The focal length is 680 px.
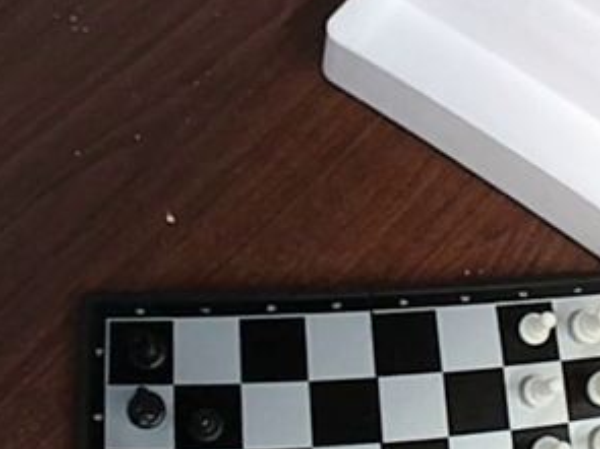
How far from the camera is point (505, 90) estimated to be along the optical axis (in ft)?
1.309

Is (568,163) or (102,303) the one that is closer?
(102,303)

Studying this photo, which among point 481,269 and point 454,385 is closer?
point 454,385

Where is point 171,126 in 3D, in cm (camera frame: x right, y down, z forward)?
(-7.2, -5.5, 38.0)

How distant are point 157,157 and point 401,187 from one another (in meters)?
0.136

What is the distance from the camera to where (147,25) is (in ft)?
1.332

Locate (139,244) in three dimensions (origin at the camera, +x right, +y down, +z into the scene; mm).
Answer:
(-84, 11, 354)

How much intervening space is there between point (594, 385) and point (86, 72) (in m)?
0.333

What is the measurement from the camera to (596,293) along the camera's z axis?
34.1 cm

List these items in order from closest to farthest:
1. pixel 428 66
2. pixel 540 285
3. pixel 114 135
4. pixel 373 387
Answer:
pixel 373 387 < pixel 540 285 < pixel 114 135 < pixel 428 66

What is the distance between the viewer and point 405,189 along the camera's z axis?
0.374 metres

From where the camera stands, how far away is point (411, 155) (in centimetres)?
38.2

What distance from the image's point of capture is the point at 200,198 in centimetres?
36.5

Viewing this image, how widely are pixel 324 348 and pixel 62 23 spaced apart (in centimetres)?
26.0

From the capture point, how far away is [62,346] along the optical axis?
33.1 centimetres

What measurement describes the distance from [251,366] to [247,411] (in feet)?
0.070

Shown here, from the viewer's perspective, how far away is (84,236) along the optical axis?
35.3 centimetres

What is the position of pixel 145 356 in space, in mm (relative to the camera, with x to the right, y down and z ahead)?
(-72, 62, 312)

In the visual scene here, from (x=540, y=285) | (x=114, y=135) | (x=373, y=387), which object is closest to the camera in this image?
(x=373, y=387)

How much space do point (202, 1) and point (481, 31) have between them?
0.178m

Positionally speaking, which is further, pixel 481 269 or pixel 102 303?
pixel 481 269

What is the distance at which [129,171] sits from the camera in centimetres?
36.8

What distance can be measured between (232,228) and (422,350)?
0.117 meters
